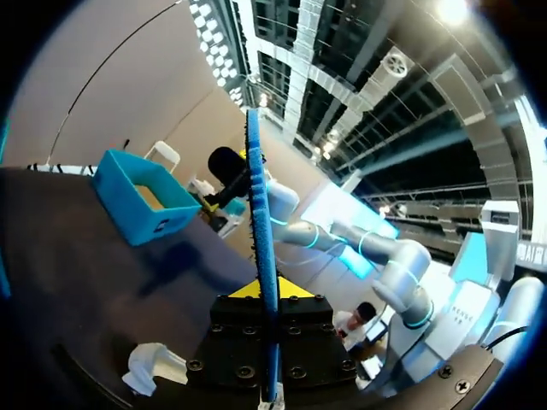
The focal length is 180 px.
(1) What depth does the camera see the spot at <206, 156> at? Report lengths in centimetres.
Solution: Its depth is about 261.0cm.
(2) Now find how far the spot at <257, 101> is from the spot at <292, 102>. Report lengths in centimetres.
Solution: 174.0cm or so.
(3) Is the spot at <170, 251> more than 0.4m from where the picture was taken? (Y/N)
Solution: Y
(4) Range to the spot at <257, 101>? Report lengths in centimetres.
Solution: It's roughly 630.6cm from the lens.
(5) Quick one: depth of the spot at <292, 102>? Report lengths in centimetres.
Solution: Its depth is about 534.5cm.
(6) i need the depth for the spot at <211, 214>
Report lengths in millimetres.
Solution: Around 2093mm.
